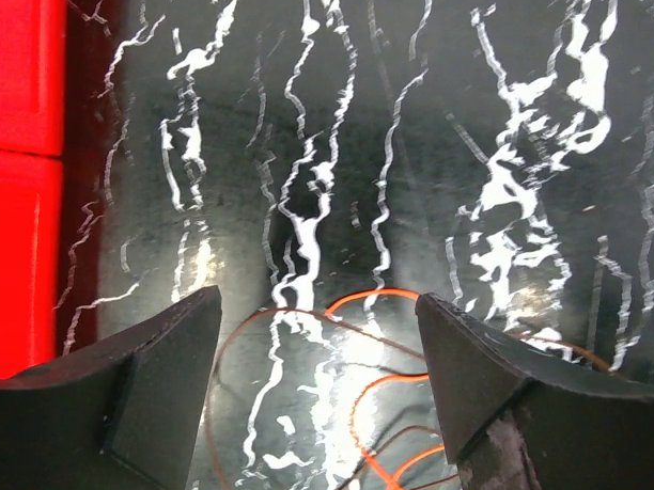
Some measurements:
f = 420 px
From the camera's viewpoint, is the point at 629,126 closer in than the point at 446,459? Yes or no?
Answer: no
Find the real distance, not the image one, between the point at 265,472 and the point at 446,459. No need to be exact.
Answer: Roughly 15 cm.
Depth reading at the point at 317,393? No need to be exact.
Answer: The point at 317,393 sits about 22 cm away.
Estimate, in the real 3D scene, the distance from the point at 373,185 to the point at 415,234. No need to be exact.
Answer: Estimated: 3 cm.
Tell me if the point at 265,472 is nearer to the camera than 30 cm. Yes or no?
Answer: yes
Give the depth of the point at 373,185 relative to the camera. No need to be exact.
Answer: About 21 cm.
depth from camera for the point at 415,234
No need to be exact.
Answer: The depth is 21 cm.
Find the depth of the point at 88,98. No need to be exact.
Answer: That's 20 cm.
